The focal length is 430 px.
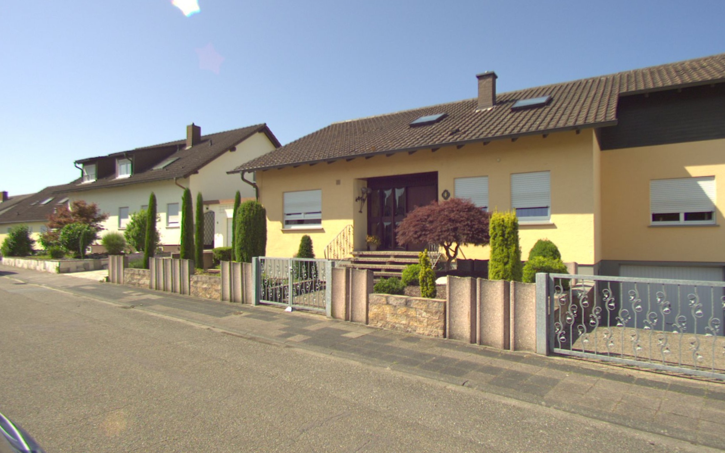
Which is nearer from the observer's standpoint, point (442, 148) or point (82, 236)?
point (442, 148)

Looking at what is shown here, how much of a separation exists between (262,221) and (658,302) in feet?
37.8

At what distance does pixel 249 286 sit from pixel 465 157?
6.65m

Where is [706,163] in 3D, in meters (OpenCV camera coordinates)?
(9.30, -1.66, 11.60)

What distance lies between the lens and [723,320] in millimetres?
11601

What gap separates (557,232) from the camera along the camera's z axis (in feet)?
34.8

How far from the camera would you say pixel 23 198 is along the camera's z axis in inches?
2097

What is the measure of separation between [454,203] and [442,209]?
0.33 m

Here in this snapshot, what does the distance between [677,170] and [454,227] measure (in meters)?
7.46

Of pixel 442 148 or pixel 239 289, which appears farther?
pixel 442 148

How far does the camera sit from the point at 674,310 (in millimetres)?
12135

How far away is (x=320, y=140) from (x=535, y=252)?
31.8ft

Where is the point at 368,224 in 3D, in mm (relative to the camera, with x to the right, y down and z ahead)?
(218, -53, 14603)

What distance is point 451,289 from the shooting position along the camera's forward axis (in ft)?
25.8

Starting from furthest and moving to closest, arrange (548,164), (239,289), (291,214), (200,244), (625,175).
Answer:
(200,244) → (291,214) → (625,175) → (548,164) → (239,289)

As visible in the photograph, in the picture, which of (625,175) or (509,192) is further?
(625,175)

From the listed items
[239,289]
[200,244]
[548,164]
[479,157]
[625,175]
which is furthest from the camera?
[200,244]

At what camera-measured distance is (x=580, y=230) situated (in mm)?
10375

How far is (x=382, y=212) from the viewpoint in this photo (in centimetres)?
1431

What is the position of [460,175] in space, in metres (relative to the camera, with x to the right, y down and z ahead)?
(2.75, -1.39, 12.03)

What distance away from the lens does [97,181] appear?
28519 millimetres

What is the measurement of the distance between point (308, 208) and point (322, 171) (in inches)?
55.6

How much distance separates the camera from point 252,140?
28.5 metres
